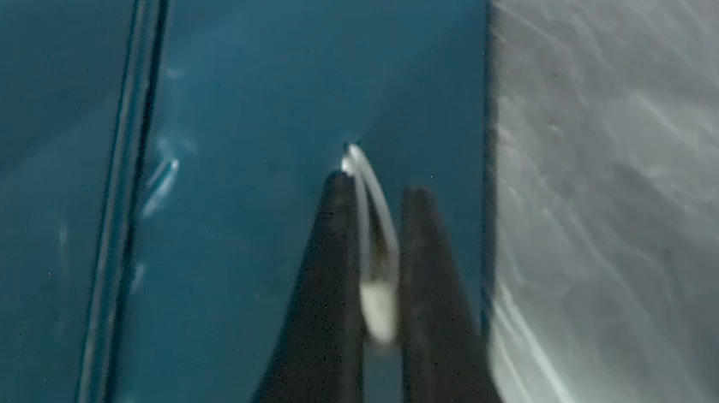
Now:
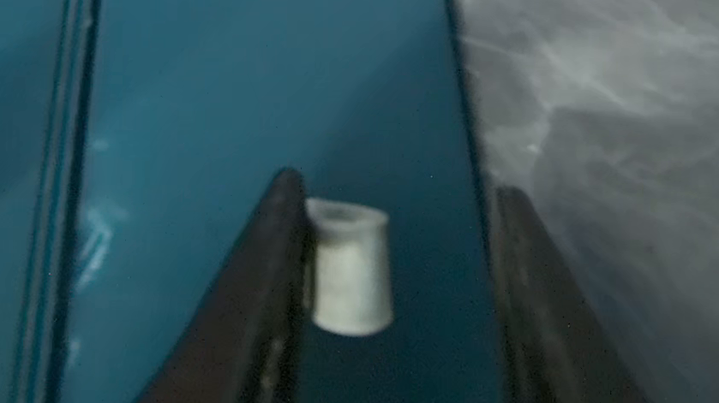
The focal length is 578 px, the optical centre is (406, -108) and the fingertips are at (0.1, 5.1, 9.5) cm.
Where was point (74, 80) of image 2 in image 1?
[153, 1]
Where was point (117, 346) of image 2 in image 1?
[179, 274]
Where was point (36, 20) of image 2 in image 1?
out of view
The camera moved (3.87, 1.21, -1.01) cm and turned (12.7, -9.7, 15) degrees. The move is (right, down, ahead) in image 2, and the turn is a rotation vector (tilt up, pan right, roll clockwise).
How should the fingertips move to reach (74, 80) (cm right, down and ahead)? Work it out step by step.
Match in image 1: (153, 1)
Lens distortion: small
Corrected for the turn = (153, 1) rotated by (-12.7, 9.7, -15) degrees = (301, 183)
Parallax in x = 301 − 74 = 227 px
Pixels from centre = 301 − 406 = -105 px
Depth = (focal length × move right − pixels from centre × move ahead) / parallax = (578 × 3.87 − (-105) × (-1.01)) / 227 = (2236.86 − 106.05) / 227 = 2130.81 / 227 = 9.4 cm
Right of the camera ≈ -5.4 cm
Down from the camera ≈ 2.9 cm
Offset = (right, down, depth) − fingertips = (-5.4, 2.9, 9.4) − (0.1, 5.1, 9.5) = (-5.5, -2.2, -0.1) cm
Between the fingers? no
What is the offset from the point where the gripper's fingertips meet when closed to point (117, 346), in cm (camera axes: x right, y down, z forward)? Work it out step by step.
Match in image 1: (179, 274)
Lens distortion: small
Corrected for the turn = (179, 274) rotated by (-12.7, 9.7, -15) degrees = (390, 515)
Parallax in x = 390 − 117 = 273 px
Pixels from centre = 390 − 406 = -16 px
Depth = (focal length × move right − pixels from centre × move ahead) / parallax = (578 × 3.87 − (-16) × (-1.01)) / 273 = (2236.86 − 16.16) / 273 = 2220.7 / 273 = 8.1 cm
Right of the camera ≈ -4.1 cm
Down from the camera ≈ 6.0 cm
Offset = (right, down, depth) − fingertips = (-4.1, 6.0, 8.1) − (0.1, 5.1, 9.5) = (-4.2, 0.9, -1.4) cm
Between the fingers? maybe
